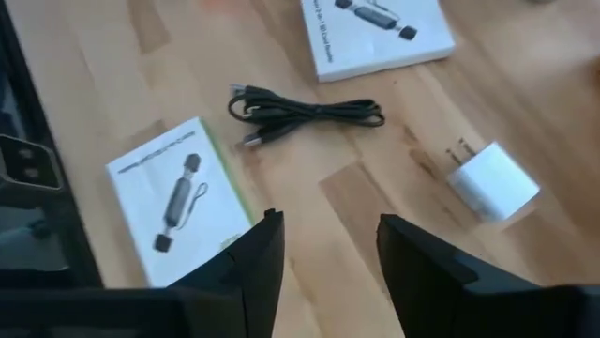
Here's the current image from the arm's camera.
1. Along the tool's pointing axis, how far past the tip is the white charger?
It's 9.1 centimeters.
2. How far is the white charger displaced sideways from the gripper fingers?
Close to 11.5 centimeters to the right.
